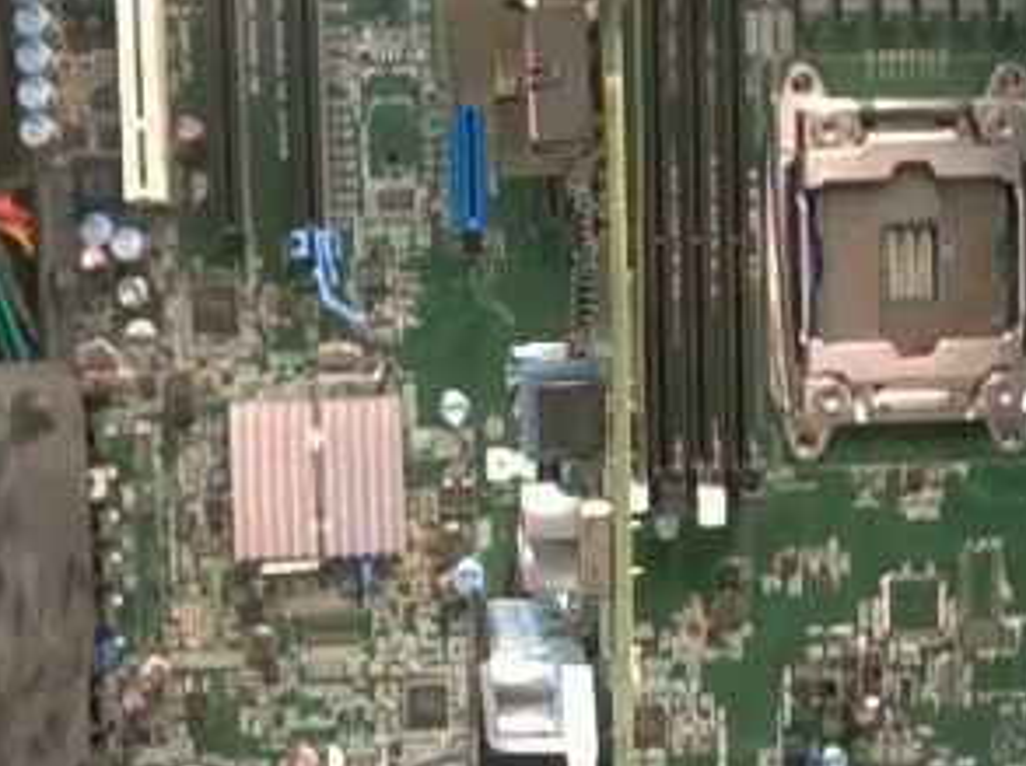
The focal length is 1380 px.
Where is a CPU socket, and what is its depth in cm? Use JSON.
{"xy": [912, 274], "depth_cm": 36.2}
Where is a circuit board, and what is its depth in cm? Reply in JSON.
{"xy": [894, 596], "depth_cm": 37.2}
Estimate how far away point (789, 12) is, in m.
0.357
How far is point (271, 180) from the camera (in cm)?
35.5
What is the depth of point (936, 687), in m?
0.375
